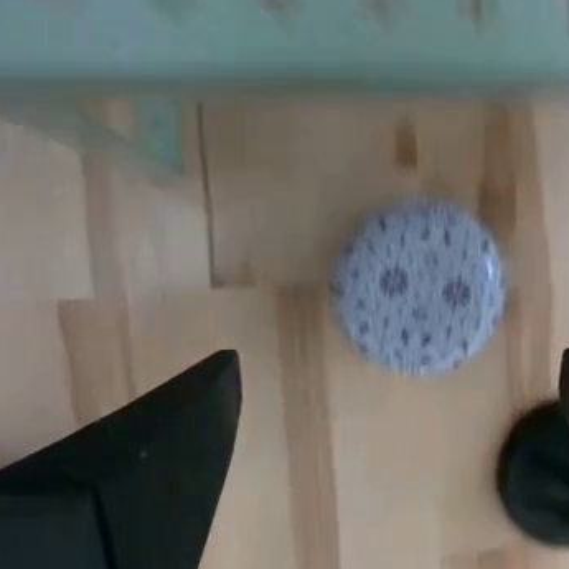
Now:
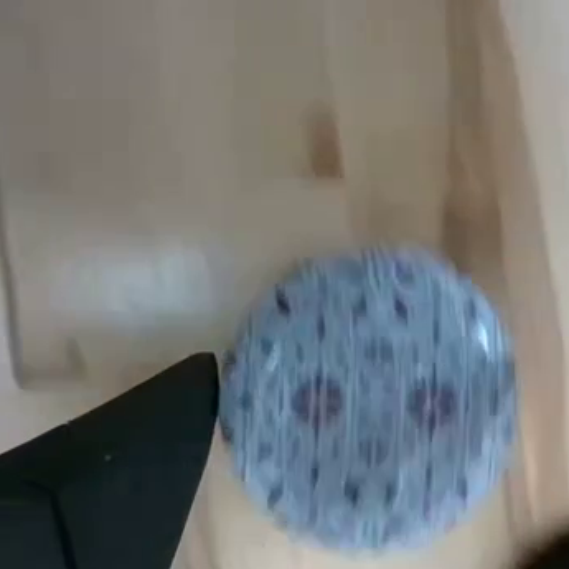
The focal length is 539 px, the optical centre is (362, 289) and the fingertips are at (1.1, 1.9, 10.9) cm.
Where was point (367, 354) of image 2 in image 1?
[425, 260]
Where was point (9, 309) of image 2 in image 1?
[209, 237]
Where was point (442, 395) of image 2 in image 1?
[463, 289]
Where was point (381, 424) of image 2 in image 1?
[427, 300]
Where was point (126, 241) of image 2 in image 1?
[280, 196]
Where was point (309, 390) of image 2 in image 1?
[390, 274]
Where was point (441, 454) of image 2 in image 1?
[457, 322]
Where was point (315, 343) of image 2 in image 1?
[398, 249]
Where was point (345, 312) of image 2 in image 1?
[416, 235]
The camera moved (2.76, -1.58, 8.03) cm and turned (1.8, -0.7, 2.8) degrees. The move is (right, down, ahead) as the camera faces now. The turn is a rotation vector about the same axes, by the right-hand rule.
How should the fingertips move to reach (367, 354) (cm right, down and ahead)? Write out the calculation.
Match in image 1: (425, 260)
Lens distortion: small
Without the rotation = (425, 260) rotated by (-1.8, 0.7, -2.8) degrees = (431, 274)
Disparity in y = 274 - 354 = -80 px
Pixels from centre = 274 - 289 = -15 px
Depth = (focal length * move down - pixels from centre * move ahead) / disparity = (539 * (-1.58) - (-15) * 8.03) / (-80) = (-851.62 - (-120.45)) / (-80) = -731.17 / (-80) = 9.1 cm
Right of the camera = (x - centre x) * depth / focal length = (367 - 362) * 9.1 / 539 = 0.1 cm
Down from the camera = (y - centre y) * depth / focal length = (354 - 289) * 9.1 / 539 = 1.1 cm
From the fingertips = (right, down, depth) - fingertips = (0.1, 1.1, 9.1) - (1.1, 1.9, 10.9) = (-1.0, -0.8, -1.8) cm
If I closed now, would that point be between the fingertips? maybe
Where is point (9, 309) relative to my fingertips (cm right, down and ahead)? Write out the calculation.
Match in image 1: (209, 237)
Lens distortion: small
Without the rotation = (209, 237) rotated by (-1.8, 0.7, -2.8) degrees = (215, 262)
Disparity in x = 215 - 9 = 206 px
Pixels from centre = 215 - 362 = -147 px
Depth = (focal length * move right - pixels from centre * move ahead) / disparity = (539 * 2.76 - (-147) * 8.03) / 206 = (1487.64 - (-1180.41)) / 206 = 2668.05 / 206 = 13.0 cm
Right of the camera = (x - centre x) * depth / focal length = (9 - 362) * 13.0 / 539 = -8.5 cm
Down from the camera = (y - centre y) * depth / focal length = (309 - 289) * 13.0 / 539 = 0.5 cm
From the fingertips = (right, down, depth) - fingertips = (-8.5, 0.5, 13.0) - (1.1, 1.9, 10.9) = (-9.6, -1.4, 2.1) cm
If I closed now, would that point be between the fingertips? no
